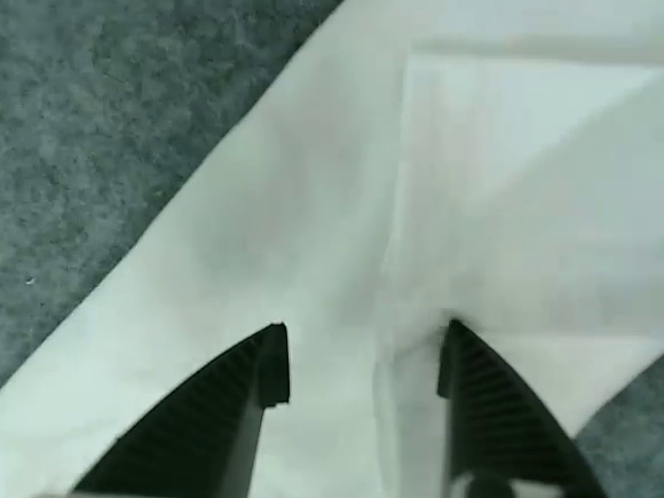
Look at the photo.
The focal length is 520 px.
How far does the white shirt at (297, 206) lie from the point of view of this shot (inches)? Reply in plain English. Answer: From the lens, the white shirt at (297, 206) is about 5.7 inches away.
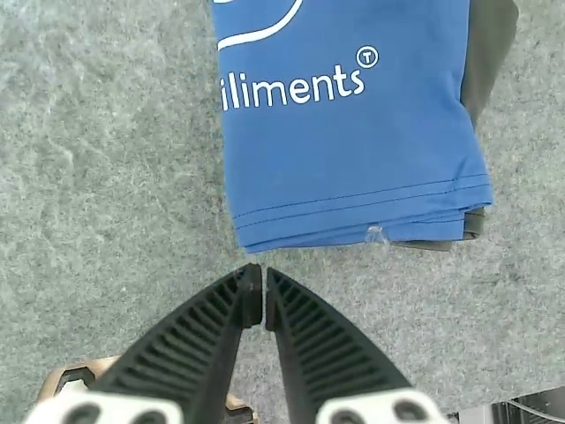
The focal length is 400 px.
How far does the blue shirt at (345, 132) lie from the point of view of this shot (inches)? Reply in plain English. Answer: From the lens, the blue shirt at (345, 132) is about 9.0 inches away.
